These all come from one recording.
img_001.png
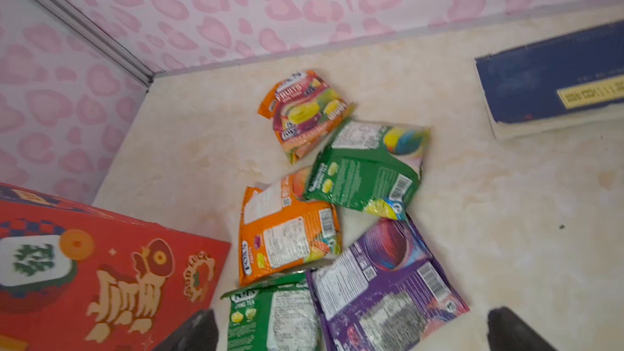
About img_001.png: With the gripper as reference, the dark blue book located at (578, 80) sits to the right.
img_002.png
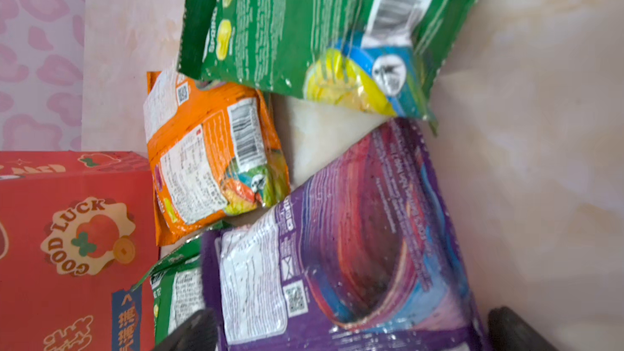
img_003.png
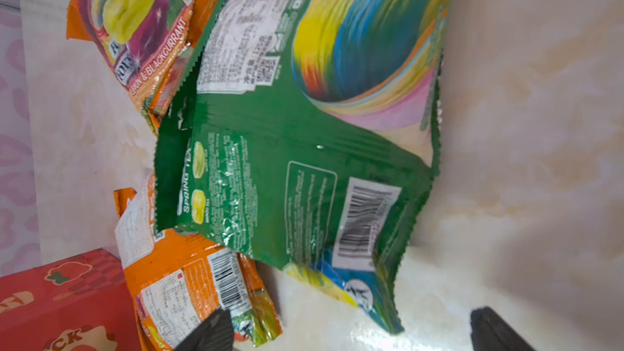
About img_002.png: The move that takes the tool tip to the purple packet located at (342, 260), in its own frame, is 0.2 centimeters left, 1.1 centimeters up and 1.7 centimeters forward.
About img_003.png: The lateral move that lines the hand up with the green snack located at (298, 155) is 1.7 centimeters left.
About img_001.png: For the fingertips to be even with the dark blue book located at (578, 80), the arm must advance 28.9 centimeters.
